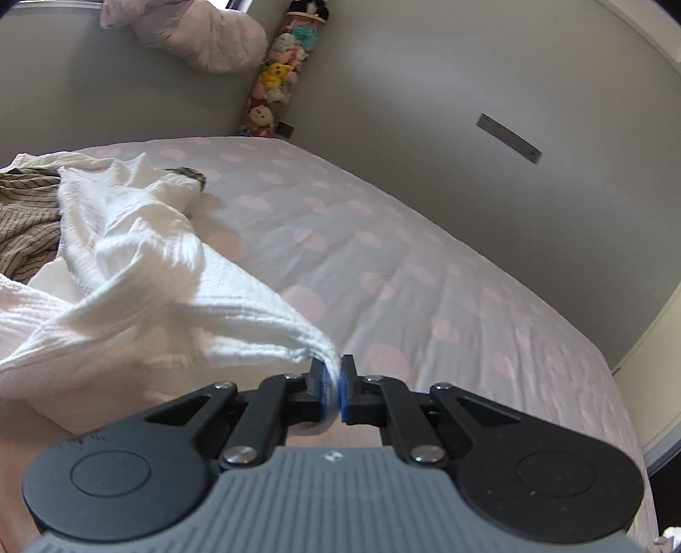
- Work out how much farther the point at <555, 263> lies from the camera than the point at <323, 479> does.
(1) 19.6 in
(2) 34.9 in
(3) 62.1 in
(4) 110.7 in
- 3
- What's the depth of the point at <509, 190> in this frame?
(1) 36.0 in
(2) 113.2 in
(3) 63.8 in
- 3
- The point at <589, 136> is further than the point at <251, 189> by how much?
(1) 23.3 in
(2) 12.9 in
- 1
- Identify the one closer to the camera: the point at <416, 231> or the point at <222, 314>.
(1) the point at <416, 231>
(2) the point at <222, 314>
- 2
